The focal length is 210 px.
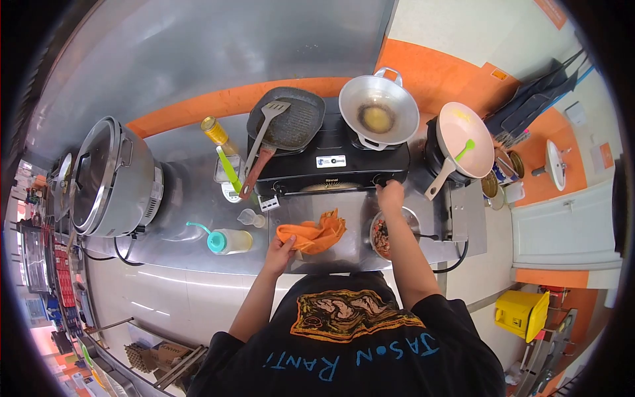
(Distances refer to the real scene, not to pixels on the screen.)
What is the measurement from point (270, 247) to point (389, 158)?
51.8 centimetres

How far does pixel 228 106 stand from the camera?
0.94m

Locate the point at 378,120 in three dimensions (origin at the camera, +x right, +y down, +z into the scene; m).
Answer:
(0.221, -0.307, 0.667)

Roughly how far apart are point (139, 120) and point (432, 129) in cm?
161.3

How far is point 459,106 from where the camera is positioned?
62.7 centimetres

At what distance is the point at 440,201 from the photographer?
77.6 cm

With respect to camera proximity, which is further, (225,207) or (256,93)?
(256,93)

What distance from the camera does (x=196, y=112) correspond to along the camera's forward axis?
3.047 ft

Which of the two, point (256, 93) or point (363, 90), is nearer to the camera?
point (363, 90)

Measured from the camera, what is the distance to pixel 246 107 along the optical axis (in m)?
0.98

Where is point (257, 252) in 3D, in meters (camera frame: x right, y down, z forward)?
(-0.227, 0.175, 0.732)

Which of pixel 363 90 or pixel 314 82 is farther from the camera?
pixel 314 82

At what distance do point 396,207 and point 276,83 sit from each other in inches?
30.66

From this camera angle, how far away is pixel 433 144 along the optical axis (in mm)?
676

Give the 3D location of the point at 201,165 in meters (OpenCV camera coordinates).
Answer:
(-0.525, -0.181, 0.811)

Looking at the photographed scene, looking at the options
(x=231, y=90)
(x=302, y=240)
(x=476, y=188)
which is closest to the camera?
(x=302, y=240)

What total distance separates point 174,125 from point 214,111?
30.2 cm

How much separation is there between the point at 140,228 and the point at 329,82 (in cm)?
112.3

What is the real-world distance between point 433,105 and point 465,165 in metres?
0.45

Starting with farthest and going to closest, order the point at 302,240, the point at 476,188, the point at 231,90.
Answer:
1. the point at 231,90
2. the point at 476,188
3. the point at 302,240

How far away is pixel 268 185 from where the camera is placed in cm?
73.6

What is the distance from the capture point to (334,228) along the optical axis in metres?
0.70

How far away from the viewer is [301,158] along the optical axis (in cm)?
70.1
